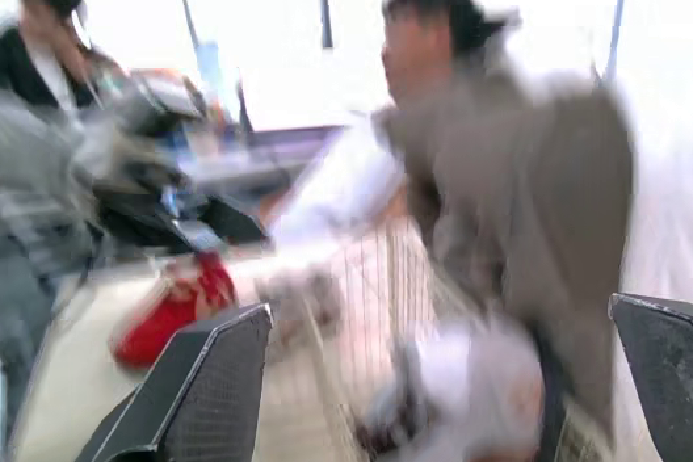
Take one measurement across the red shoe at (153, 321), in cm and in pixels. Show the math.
True size ≈ 15.2 cm
Endpoints: (113, 351), (225, 269)
Size in pixels = √((225 − 113)² + (351 − 269)²) = 139 px
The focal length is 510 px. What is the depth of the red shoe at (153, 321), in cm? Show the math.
Distance = focal length × true size / size in pixels = 510 × 15.2 / 139 = 55.8 cm
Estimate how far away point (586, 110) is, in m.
0.171
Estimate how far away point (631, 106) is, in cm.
16.1
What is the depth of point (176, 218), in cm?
34.4
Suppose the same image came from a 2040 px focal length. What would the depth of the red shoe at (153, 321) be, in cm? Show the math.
Distance = focal length × true size / size in pixels = 2040 × 15.2 / 139 = 223.1 cm
